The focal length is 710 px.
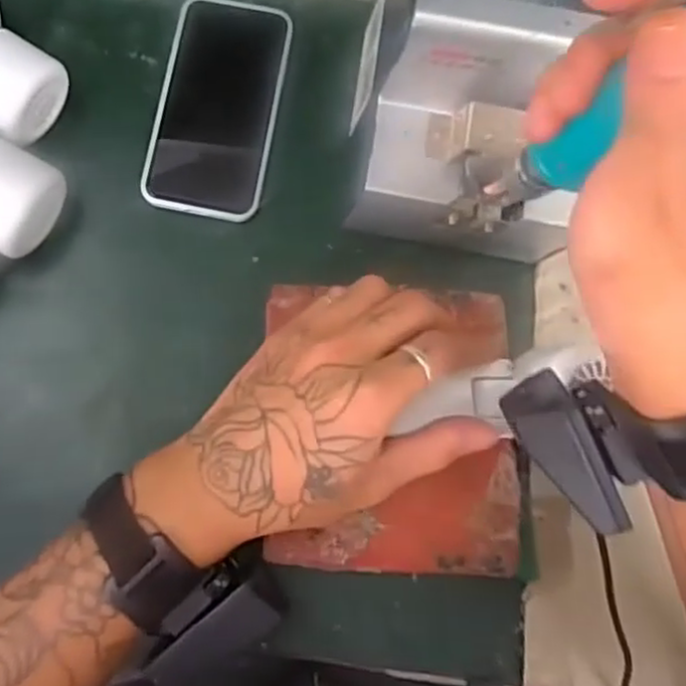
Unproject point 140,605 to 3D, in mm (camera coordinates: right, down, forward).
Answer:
(-93, 112, 320)

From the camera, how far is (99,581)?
12.45 inches

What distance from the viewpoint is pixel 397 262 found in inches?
17.54

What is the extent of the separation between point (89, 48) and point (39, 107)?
0.227 ft

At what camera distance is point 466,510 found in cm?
39.5

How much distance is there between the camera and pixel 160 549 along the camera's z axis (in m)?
0.32

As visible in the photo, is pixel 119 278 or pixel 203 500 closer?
pixel 203 500

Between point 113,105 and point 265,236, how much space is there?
0.13 metres

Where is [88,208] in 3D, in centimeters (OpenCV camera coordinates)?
(-15.9, -8.5, 40.9)

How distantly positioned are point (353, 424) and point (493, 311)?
0.431ft

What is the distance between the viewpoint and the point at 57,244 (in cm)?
40.2

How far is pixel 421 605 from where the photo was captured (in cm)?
42.3

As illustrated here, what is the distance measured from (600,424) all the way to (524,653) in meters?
0.17

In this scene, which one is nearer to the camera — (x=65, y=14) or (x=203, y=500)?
(x=203, y=500)

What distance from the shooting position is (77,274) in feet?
1.32

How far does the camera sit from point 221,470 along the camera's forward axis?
0.32 meters

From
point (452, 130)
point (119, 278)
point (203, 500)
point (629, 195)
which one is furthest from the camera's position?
point (119, 278)

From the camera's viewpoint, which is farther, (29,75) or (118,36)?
(118,36)

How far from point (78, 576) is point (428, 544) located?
6.85 inches

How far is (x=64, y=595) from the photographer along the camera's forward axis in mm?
315

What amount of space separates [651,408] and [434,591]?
18.3cm

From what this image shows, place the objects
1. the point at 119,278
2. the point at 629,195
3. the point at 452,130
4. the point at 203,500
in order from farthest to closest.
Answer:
the point at 119,278
the point at 452,130
the point at 203,500
the point at 629,195

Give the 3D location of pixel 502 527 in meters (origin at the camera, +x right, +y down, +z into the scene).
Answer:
(0.075, 0.088, 0.397)
